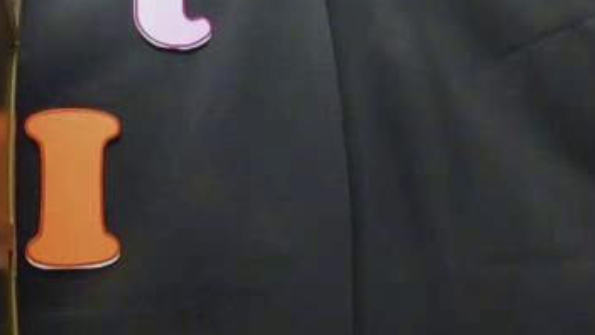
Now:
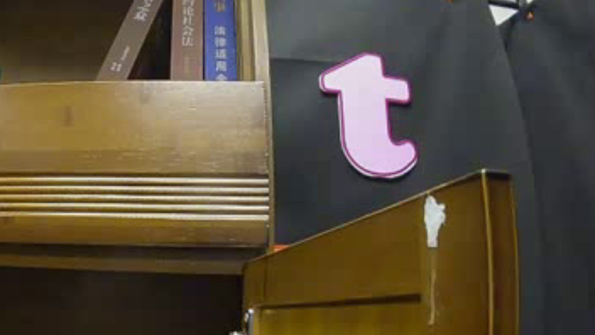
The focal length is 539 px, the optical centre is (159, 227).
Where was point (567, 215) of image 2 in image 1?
[371, 89]
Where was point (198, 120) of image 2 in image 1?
out of view
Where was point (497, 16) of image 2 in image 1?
out of view
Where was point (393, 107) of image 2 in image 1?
out of view
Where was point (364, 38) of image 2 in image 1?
out of view
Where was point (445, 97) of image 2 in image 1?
out of view
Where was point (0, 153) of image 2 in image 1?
out of view
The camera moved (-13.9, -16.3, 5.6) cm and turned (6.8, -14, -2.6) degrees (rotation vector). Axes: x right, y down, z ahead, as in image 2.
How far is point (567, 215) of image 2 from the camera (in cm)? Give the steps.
Same point in image 1: (371, 89)
Lens distortion: too large to triangulate
Depth by eye ≈ 90.6 cm
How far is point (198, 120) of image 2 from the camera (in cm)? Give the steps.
Same point in image 1: out of view, so can't triangulate
Depth by eye ≈ 43.6 cm
